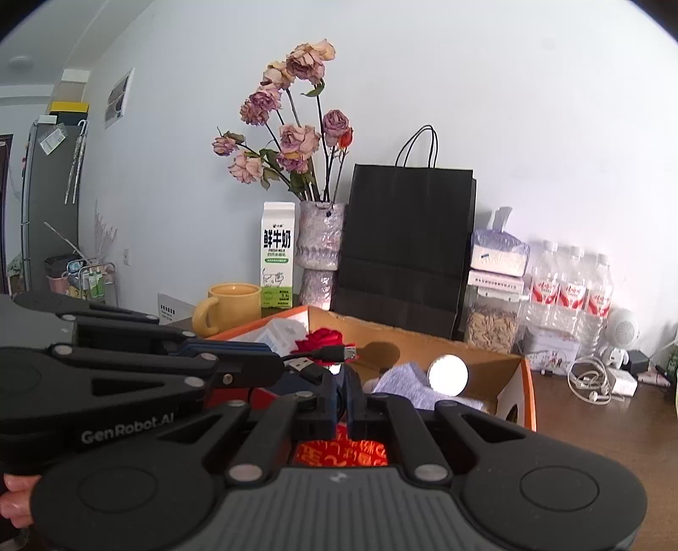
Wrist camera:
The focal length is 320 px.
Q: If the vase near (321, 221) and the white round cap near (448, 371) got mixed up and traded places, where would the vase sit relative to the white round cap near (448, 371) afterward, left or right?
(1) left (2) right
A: (2) right
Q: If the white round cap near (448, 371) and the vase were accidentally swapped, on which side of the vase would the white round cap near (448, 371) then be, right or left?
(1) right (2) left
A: (2) left
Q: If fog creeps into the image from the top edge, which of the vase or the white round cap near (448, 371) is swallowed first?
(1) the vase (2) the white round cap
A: (1) the vase
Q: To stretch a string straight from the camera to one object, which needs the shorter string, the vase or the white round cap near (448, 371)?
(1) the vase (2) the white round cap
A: (2) the white round cap
